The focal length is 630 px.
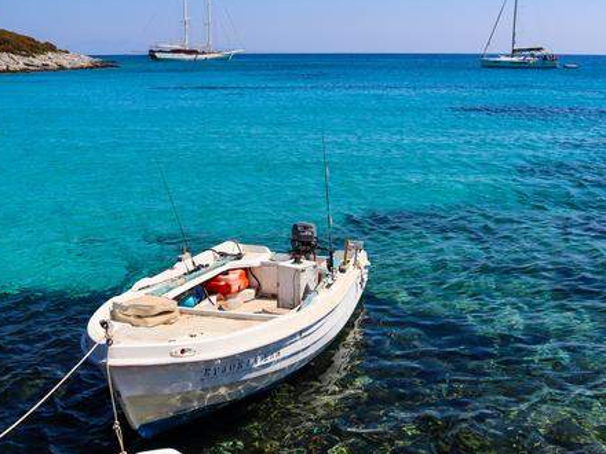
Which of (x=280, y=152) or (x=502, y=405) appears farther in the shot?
(x=280, y=152)

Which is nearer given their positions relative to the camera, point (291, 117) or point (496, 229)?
point (496, 229)

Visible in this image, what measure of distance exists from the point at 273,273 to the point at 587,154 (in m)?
28.3

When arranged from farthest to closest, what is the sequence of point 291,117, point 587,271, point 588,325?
point 291,117 → point 587,271 → point 588,325

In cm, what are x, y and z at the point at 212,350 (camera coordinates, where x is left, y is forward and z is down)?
(139, 986, 189)

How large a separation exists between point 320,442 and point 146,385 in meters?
2.92

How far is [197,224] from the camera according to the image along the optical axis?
22764mm

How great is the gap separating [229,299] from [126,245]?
26.9ft

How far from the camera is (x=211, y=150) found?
3830cm

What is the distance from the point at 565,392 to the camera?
11530mm

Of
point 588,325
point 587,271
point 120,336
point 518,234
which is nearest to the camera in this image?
point 120,336

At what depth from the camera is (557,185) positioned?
28.1 metres

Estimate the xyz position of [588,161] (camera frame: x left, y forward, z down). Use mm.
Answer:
(-15374, 33727, -3524)

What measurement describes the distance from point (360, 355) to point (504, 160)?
24012 mm

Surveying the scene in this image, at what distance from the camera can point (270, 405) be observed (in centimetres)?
1129

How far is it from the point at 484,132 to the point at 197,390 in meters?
38.6

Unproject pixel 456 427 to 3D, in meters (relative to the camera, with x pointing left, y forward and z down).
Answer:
(-2.54, 10.60, 3.30)

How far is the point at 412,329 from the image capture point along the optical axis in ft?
46.5

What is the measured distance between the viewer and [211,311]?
1156cm

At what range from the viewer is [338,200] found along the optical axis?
2592 cm

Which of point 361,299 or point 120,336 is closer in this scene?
point 120,336

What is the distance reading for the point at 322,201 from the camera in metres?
25.5

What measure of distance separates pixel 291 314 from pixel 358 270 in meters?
3.49
